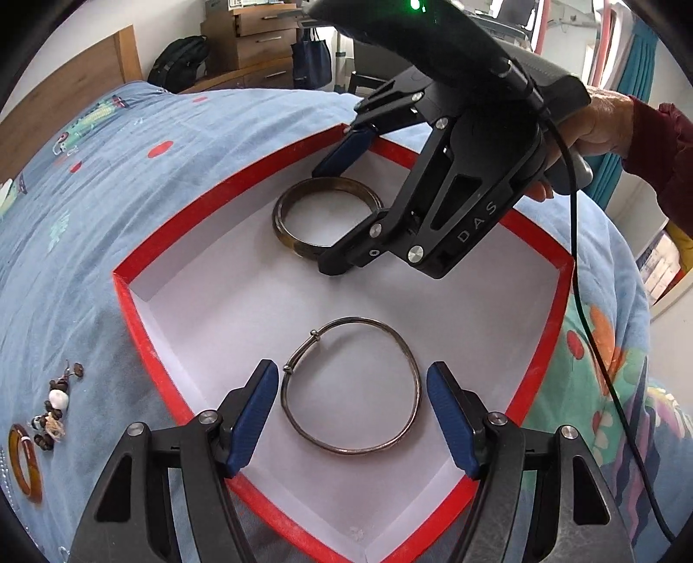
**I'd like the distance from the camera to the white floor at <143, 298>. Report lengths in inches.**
5.1 inches

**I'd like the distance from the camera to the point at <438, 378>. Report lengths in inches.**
4.0 inches

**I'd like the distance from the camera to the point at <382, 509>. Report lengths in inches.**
3.6 inches

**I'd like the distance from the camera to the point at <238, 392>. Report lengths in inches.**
3.5 inches

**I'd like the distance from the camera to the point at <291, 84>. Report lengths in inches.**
51.2 inches

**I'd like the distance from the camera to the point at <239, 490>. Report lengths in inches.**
2.8 inches

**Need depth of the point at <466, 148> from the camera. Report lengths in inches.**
3.4 inches

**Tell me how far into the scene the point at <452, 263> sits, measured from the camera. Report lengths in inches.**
4.0 inches

